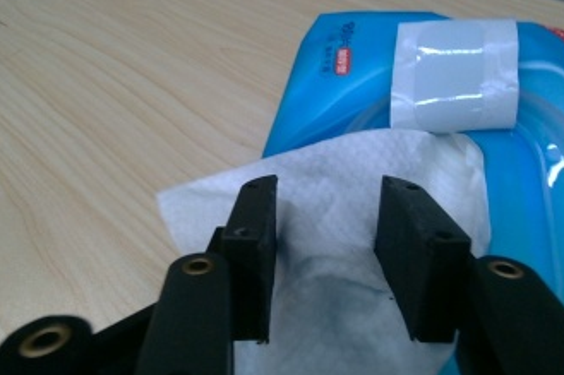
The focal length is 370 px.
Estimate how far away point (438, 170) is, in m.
0.098
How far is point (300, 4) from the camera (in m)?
0.280
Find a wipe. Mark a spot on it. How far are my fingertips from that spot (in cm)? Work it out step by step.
Where the fingertips would meet: at (320, 200), depth ≈ 11.2 cm
Wipe: at (453, 95), depth ≈ 11.5 cm
Ahead = object depth − fingertip depth = 11.5 − 11.2 = 0.3 cm
Right of the fingertips ≈ 4.1 cm
Down from the fingertips ≈ -3.2 cm
Distance = √(ahead² + right² + down²) = √(0.3² + 4.1² + (-3.2)²) = 5.2 cm
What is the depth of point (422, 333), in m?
0.072
